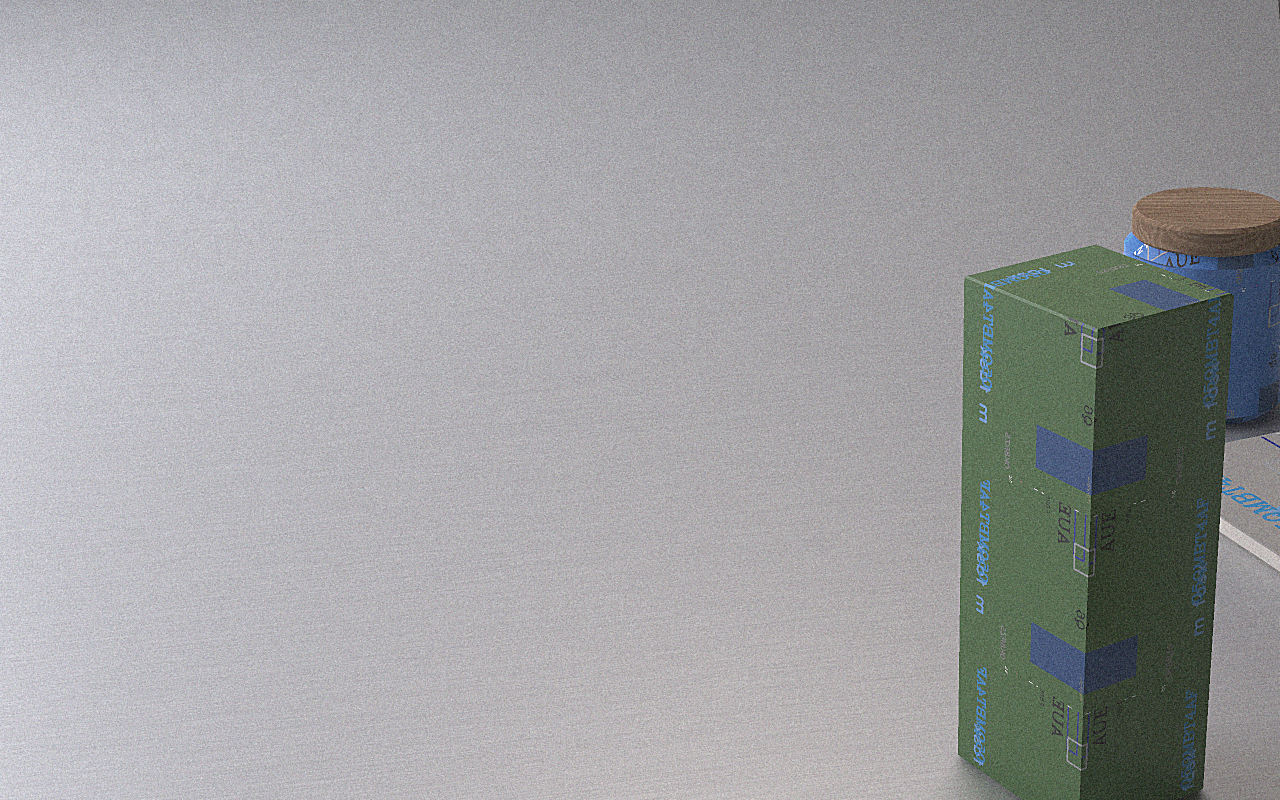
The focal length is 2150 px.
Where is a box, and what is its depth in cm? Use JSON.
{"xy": [1090, 524], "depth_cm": 73.7}
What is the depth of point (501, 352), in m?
1.29
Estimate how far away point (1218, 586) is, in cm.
96.6
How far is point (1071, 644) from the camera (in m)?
0.76
